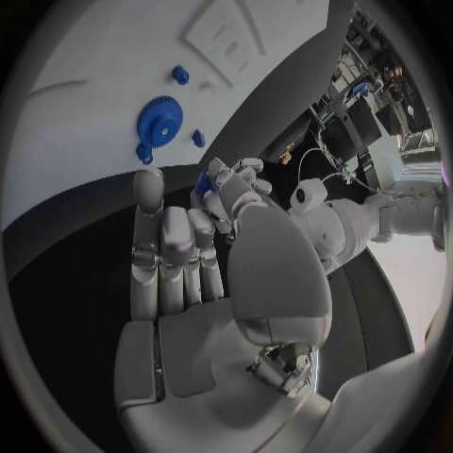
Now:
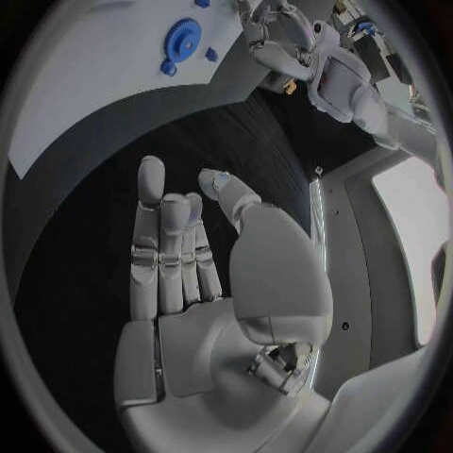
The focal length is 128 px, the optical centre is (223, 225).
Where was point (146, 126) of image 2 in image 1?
[126, 202]
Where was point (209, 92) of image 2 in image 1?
[199, 169]
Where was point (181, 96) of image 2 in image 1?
[166, 175]
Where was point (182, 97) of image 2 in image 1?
[167, 176]
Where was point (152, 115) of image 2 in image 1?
[132, 193]
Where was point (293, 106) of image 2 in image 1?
[288, 175]
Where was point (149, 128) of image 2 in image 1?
[130, 204]
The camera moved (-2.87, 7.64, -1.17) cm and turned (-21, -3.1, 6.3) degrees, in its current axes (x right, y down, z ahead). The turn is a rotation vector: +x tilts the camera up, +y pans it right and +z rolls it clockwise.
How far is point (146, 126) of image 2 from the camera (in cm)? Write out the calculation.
Same point in image 1: (126, 202)
Lens distortion: too large to triangulate
Estimated depth ≈ 21.2 cm
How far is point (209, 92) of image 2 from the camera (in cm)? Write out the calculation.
Same point in image 1: (199, 169)
Lens distortion: too large to triangulate
Estimated depth ≈ 28.7 cm
